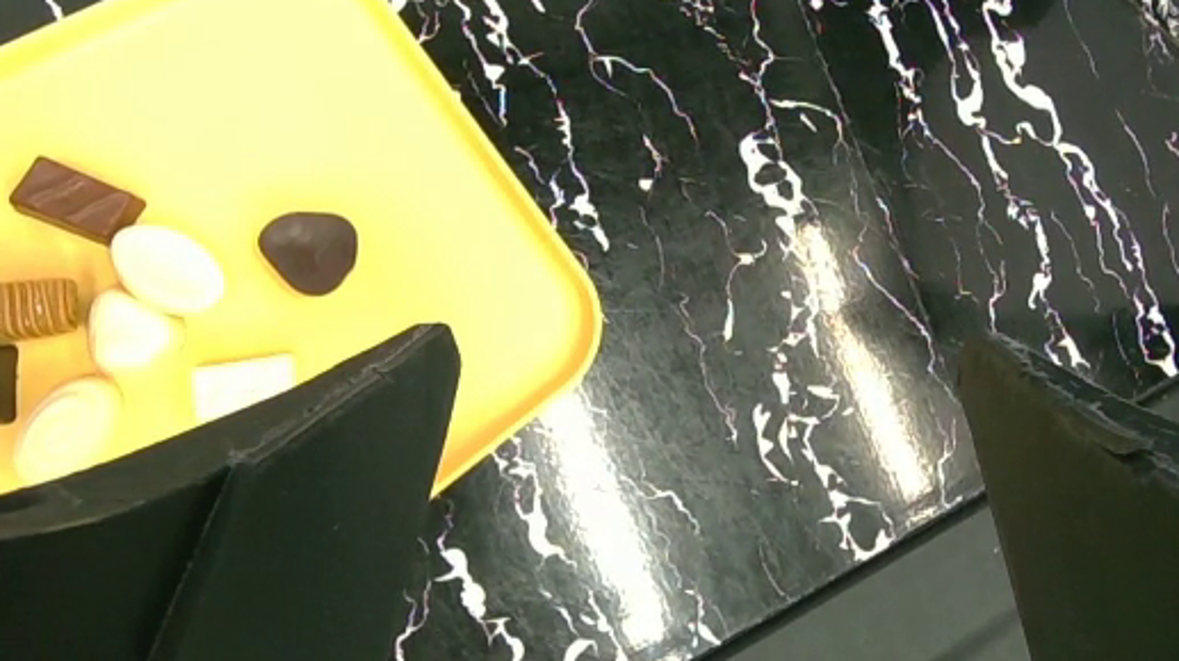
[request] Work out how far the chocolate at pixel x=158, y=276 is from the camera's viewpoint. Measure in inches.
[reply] Approximately 12.2 inches.
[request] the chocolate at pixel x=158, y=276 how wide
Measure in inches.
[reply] 1.0 inches
